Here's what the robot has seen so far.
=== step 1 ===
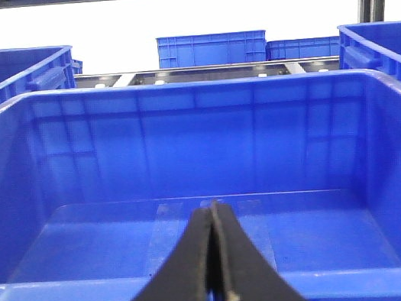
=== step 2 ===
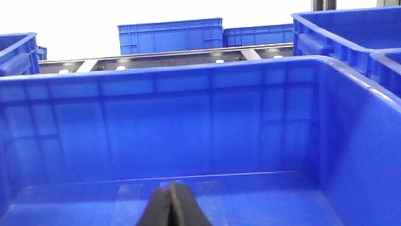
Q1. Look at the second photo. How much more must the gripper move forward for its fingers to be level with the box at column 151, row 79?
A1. 33.7 cm

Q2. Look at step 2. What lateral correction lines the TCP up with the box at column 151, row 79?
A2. Left: 2.0 cm

